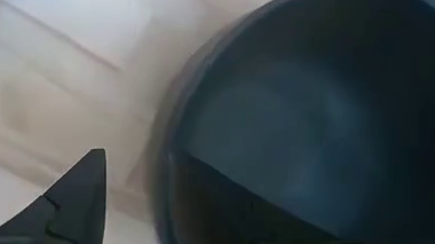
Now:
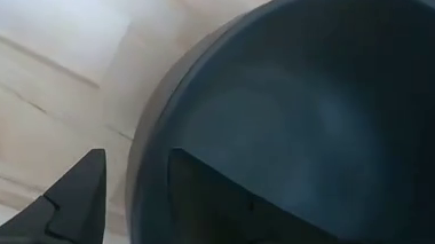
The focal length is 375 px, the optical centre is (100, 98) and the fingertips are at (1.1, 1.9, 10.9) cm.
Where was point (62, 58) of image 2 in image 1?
[87, 42]
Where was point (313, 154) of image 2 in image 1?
[316, 146]
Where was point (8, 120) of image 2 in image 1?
[36, 97]
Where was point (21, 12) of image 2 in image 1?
out of view
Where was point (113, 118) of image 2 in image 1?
[132, 101]
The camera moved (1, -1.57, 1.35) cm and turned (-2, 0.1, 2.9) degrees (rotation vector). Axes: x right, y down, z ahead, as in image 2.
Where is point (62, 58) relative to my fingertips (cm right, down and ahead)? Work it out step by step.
In image 1: (87, 42)
Lens distortion: small
Corrected for the turn = (87, 42) rotated by (2, -0.1, -2.9) degrees = (83, 29)
Disparity in y = 29 - 58 = -29 px
Pixels from centre = 29 - 98 = -69 px
Depth = (focal length * move down - pixels from centre * move ahead) / disparity = (375 * (-1.57) - (-69) * 1.35) / (-29) = (-588.75 - (-93.15)) / (-29) = -495.6 / (-29) = 17.1 cm
Right of the camera = (x - centre x) * depth / focal length = (62 - 100) * 17.1 / 375 = -1.7 cm
Down from the camera = (y - centre y) * depth / focal length = (58 - 98) * 17.1 / 375 = -1.8 cm
Offset = (right, down, depth) - fingertips = (-1.7, -1.8, 17.1) - (1.1, 1.9, 10.9) = (-2.8, -3.7, 6.2) cm
Between the fingers? no
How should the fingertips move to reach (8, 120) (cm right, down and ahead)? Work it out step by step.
In image 1: (36, 97)
Lens distortion: small
Corrected for the turn = (36, 97) rotated by (2, -0.1, -2.9) degrees = (35, 87)
Disparity in y = 87 - 120 = -33 px
Pixels from centre = 87 - 98 = -11 px
Depth = (focal length * move down - pixels from centre * move ahead) / disparity = (375 * (-1.57) - (-11) * 1.35) / (-33) = (-588.75 - (-14.85)) / (-33) = -573.9 / (-33) = 17.4 cm
Right of the camera = (x - centre x) * depth / focal length = (8 - 100) * 17.4 / 375 = -4.3 cm
Down from the camera = (y - centre y) * depth / focal length = (120 - 98) * 17.4 / 375 = 1.0 cm
Offset = (right, down, depth) - fingertips = (-4.3, 1.0, 17.4) - (1.1, 1.9, 10.9) = (-5.4, -0.9, 6.5) cm
Between the fingers? no
